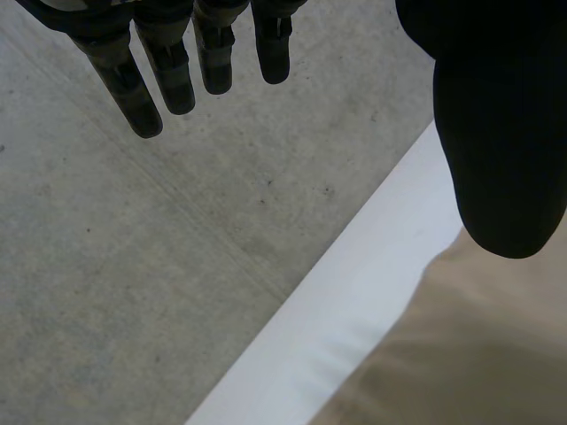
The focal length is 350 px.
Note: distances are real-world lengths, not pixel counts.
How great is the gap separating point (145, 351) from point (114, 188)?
0.863 feet

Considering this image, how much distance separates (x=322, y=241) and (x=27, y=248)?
480mm

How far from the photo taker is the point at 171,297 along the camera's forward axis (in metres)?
0.563

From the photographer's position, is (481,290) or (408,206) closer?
(481,290)

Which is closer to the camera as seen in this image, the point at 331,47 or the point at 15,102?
the point at 15,102

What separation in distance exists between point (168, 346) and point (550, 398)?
50.4 cm

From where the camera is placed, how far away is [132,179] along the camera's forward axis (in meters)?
0.570

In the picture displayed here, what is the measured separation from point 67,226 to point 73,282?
87 mm

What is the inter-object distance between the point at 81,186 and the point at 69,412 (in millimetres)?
332

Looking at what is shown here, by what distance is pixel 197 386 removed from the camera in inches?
21.86

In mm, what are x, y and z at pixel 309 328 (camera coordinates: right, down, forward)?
(33, 147, 454)

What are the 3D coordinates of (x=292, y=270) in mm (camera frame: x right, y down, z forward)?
(15, 101, 639)

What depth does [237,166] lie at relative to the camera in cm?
63.4

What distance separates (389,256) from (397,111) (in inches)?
18.23

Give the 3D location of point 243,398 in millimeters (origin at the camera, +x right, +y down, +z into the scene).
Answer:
(-53, 237, 447)

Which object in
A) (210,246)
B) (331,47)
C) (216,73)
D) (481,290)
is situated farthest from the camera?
(331,47)

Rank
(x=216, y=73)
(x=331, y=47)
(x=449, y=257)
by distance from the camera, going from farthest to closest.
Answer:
(x=331, y=47), (x=449, y=257), (x=216, y=73)

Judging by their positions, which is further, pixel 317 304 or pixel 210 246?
pixel 210 246

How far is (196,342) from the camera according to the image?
1.854ft

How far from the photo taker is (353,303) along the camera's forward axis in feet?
1.357

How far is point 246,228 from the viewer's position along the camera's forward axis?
0.622 metres

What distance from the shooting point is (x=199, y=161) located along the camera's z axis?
61.2 cm

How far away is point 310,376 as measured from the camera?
362mm
